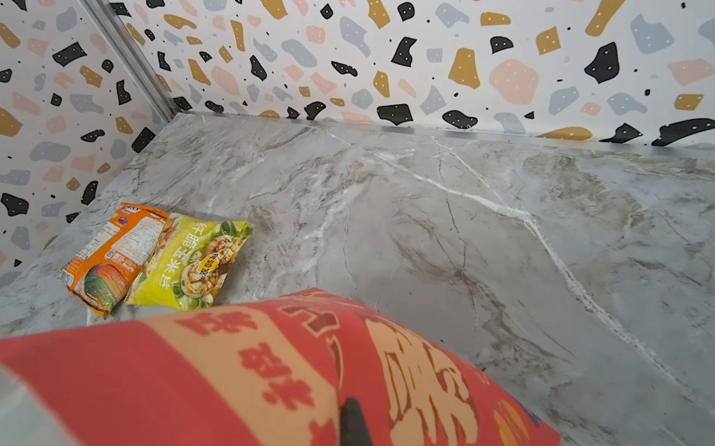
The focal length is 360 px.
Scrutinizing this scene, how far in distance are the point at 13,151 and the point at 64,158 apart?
7.4 cm

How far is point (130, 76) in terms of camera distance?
71.4cm

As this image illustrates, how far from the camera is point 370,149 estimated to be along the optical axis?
54.2 centimetres

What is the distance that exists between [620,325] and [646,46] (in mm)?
271

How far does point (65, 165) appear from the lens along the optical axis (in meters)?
0.64

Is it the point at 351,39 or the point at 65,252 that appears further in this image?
the point at 65,252

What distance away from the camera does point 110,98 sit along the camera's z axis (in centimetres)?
68.9

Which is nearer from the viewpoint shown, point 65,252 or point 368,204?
point 368,204

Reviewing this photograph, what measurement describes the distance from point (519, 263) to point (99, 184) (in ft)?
2.50

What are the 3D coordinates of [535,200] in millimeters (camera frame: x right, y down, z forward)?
(199, -24, 422)

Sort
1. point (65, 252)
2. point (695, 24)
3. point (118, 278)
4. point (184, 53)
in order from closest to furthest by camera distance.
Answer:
point (695, 24) < point (118, 278) < point (65, 252) < point (184, 53)

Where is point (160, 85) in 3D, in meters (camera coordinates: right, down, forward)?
(-0.423, -0.276, 0.749)

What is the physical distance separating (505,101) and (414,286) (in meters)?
0.27

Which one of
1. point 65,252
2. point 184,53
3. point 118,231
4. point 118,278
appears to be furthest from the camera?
point 184,53

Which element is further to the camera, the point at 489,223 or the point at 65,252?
the point at 65,252

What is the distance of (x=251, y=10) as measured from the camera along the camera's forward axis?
536mm

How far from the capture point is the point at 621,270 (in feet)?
1.16

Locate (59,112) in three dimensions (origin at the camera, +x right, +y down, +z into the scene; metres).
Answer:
(-0.536, -0.186, 0.620)

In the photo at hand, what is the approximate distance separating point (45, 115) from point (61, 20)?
6.21 inches

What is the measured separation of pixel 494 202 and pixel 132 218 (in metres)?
0.50

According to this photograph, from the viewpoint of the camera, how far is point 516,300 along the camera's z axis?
35.8 cm

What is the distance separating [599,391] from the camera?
0.987 ft

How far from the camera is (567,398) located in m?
0.30
